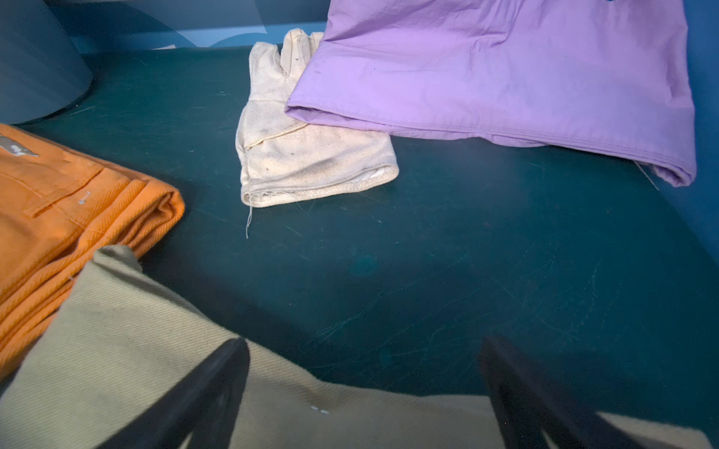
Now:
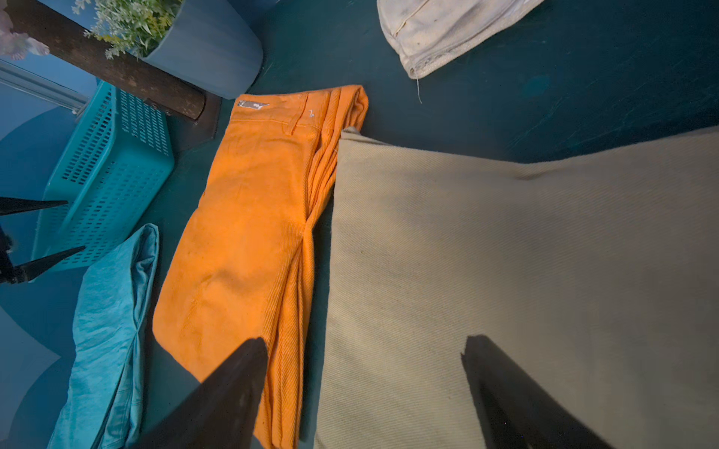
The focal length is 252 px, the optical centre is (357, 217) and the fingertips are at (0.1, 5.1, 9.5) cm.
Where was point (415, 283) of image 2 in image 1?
out of view
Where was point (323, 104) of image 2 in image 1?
[109, 193]
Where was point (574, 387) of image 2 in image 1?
out of view
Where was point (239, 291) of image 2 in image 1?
out of view
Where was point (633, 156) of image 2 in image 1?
[418, 410]
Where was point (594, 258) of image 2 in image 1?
out of view
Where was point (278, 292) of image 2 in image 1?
out of view
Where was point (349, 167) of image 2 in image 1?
[76, 316]
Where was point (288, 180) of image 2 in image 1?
out of view
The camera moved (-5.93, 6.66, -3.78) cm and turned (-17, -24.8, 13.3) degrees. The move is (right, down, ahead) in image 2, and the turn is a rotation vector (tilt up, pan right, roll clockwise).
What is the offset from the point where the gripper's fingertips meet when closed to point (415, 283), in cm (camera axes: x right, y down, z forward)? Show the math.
Match in image 1: out of view, so can't triangulate
Depth ~ 18.6 cm
Right of the camera ~ 4.2 cm
Down from the camera ~ 4.5 cm
Offset = (right, down, depth) - fingertips = (4.2, 4.5, 18.6) - (0.1, 5.1, 9.5) = (4.1, -0.6, 9.1) cm
Would closing now pinch that exact spot? no
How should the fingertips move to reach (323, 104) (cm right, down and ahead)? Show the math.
Match in image 1: (109, 193)
Lens distortion: small
Without the rotation = (109, 193) rotated by (17, 24.8, -13.3) degrees = (255, 165)
Parallax in x = 255 - 323 = -68 px
Pixels from centre = 255 - 357 = -102 px
Depth = (focal length * move right - pixels from centre * move ahead) / parallax = (252 * (-5.93) - (-102) * (-3.78)) / (-68) = (-1494.36 - 385.56) / (-68) = -1879.92 / (-68) = 27.6 cm
Right of the camera ~ -3.7 cm
Down from the camera ~ -11.4 cm
Offset = (right, down, depth) - fingertips = (-3.7, -11.4, 27.6) - (0.1, 5.1, 9.5) = (-3.8, -16.5, 18.1) cm
Would closing now pinch that exact spot? no
